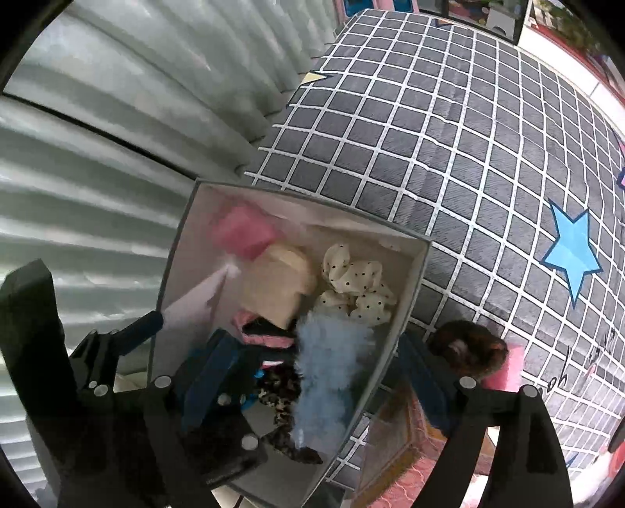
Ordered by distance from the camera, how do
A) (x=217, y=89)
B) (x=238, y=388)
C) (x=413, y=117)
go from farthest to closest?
1. (x=217, y=89)
2. (x=413, y=117)
3. (x=238, y=388)

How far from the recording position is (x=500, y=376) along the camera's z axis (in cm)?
15.5

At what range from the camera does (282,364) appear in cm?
22.1

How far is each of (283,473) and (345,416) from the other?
0.440 feet

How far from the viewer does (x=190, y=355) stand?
25.5 centimetres

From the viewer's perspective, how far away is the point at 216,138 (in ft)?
2.346

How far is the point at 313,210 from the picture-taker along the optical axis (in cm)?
18.7

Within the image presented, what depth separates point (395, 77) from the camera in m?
0.240

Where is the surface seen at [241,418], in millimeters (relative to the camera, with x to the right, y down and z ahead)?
(-37, 76, 100)

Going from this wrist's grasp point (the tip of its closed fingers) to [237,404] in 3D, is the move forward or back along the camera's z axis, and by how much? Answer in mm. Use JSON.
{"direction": "back", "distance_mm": 24}

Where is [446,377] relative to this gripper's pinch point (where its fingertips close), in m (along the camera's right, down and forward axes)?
(0.048, 0.005, -0.055)

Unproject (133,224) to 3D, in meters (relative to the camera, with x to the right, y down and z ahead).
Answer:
(-0.581, -0.136, 0.603)

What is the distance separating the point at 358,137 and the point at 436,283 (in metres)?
0.187

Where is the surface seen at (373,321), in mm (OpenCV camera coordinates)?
(50, 47, 199)

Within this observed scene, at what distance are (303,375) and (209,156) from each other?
847 millimetres

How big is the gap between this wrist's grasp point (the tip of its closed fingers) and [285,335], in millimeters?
91

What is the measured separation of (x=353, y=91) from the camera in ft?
0.841

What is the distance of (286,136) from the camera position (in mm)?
279

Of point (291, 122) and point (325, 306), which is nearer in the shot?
point (325, 306)

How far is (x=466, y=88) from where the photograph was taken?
210mm

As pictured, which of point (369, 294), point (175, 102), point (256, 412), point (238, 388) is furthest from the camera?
point (175, 102)

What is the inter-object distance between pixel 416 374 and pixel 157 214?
32.78 inches

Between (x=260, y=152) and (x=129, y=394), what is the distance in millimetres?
303

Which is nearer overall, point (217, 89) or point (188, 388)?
point (188, 388)

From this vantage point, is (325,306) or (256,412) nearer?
(325,306)

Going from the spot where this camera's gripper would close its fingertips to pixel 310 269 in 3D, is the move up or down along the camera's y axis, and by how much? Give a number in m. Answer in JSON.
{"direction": "up", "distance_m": 0.034}

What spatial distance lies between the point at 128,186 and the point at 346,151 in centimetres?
65.0
